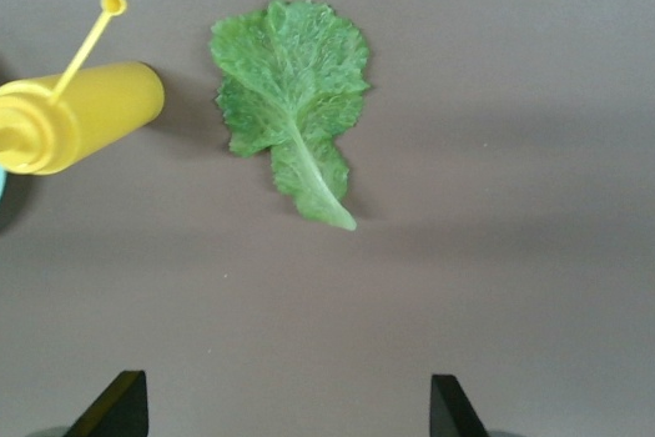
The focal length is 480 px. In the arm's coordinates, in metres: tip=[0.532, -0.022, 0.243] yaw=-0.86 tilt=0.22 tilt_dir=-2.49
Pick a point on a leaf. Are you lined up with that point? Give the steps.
Leaf: at (290, 58)
Going straight down, the gripper lands at: (310, 198)
Gap right in the image ≈ -0.014 m
Gap up in the image ≈ 0.099 m
Image right, in the arm's axes = (cos(yaw), sin(yaw)) = (cos(-0.86), sin(-0.86)) = (0.652, -0.758)
Image up, in the arm's axes = (-sin(yaw), cos(yaw)) = (0.758, 0.652)
Move = gap right × image right + gap up × image up = -0.014 × (0.652, -0.758) + 0.099 × (0.758, 0.652) = (0.066, 0.075) m
Goal = tip + move = (0.532, -0.022) + (0.066, 0.075) = (0.598, 0.053) m
Distance to move = √(0.066² + 0.075²) = 0.100 m
Lined up (within 0.02 m)? 0.100 ≥ 0.02, so no
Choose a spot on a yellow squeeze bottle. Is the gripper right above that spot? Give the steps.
Yellow squeeze bottle: at (38, 125)
Going straight down, the gripper lands at: (310, 198)
Gap right in the image ≈ -0.125 m
Gap up in the image ≈ 0.074 m
Image right, in the arm's axes = (cos(yaw), sin(yaw)) = (cos(-0.86), sin(-0.86)) = (0.652, -0.758)
Image up, in the arm's axes = (-sin(yaw), cos(yaw)) = (0.758, 0.652)
Move = gap right × image right + gap up × image up = -0.125 × (0.652, -0.758) + 0.074 × (0.758, 0.652) = (-0.025, 0.143) m
Goal = tip + move = (0.532, -0.022) + (-0.025, 0.143) = (0.507, 0.121) m
Distance to move = √((-0.025)² + 0.143²) = 0.145 m
Lined up (within 0.02 m)? 0.145 ≥ 0.02, so no
